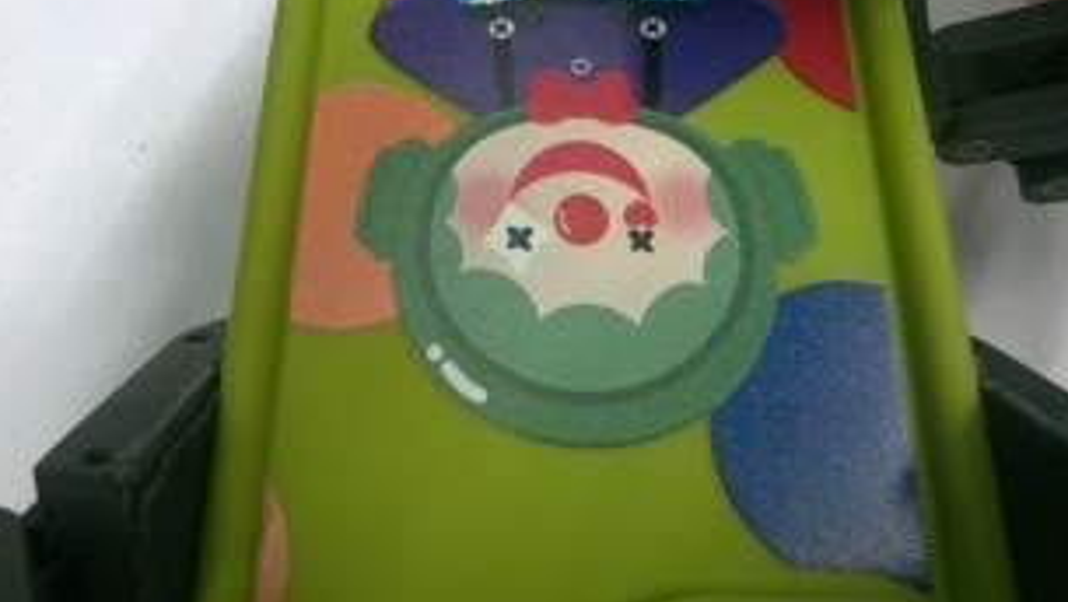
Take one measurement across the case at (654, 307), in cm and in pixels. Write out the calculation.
Real size ≈ 7.3 cm
Opposite edges: (236, 307), (961, 307)
Size in the image = 961 - 236 = 725 px
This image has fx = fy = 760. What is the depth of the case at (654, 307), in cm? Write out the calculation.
Distance from the camera = focal length * real size / size in the image = 760 * 7.3 / 725 = 7.7 cm
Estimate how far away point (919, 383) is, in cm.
7.5
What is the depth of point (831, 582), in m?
0.067
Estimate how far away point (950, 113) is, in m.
0.101
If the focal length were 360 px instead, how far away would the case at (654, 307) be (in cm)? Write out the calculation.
Distance from the camera = focal length * real size / size in the image = 360 * 7.3 / 725 = 3.6 cm
